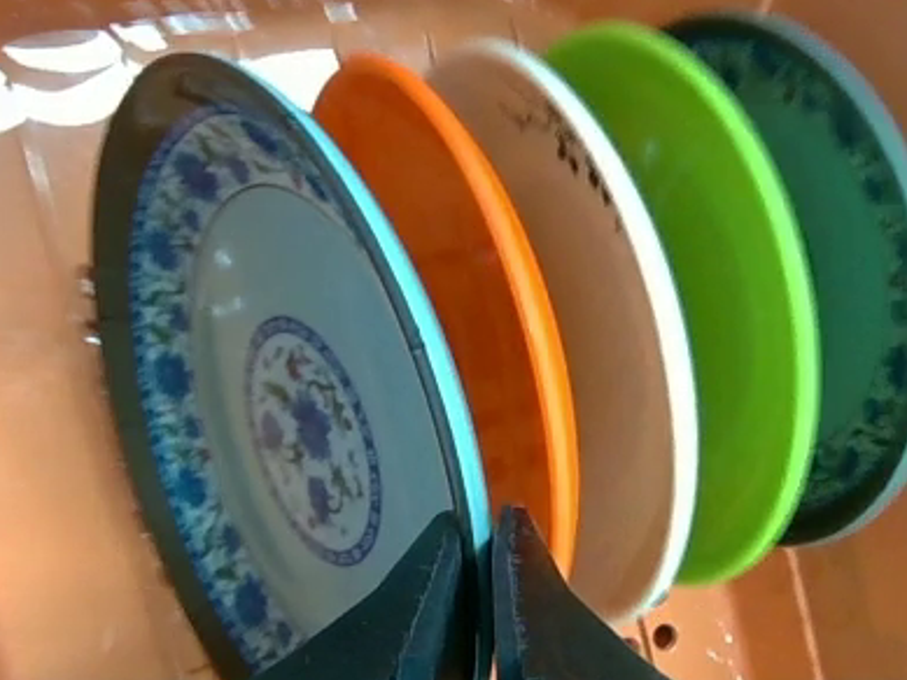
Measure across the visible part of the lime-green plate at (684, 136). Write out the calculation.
Actual size ≈ 12.0 cm
Edge pixels: (642, 28), (774, 540)
Size in pixels = √((774 - 642)² + (540 - 28)²) = 529 px
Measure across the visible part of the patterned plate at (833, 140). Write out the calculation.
Actual size ≈ 12.0 cm
Edge pixels: (776, 18), (887, 504)
Size in pixels = √((887 - 776)² + (504 - 18)²) = 499 px
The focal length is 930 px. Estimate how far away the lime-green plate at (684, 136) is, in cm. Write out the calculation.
Depth = focal length · actual size / size in pixels = 930 · 12.0 / 529 = 21.1 cm
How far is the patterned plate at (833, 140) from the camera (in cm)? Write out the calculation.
Depth = focal length · actual size / size in pixels = 930 · 12.0 / 499 = 22.4 cm
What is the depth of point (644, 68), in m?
0.210
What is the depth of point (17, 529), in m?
0.257
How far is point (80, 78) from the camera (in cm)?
26.2
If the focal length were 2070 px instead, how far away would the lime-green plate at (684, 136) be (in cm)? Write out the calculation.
Depth = focal length · actual size / size in pixels = 2070 · 12.0 / 529 = 47.0 cm
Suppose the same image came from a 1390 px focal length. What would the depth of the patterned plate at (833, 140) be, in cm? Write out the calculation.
Depth = focal length · actual size / size in pixels = 1390 · 12.0 / 499 = 33.4 cm
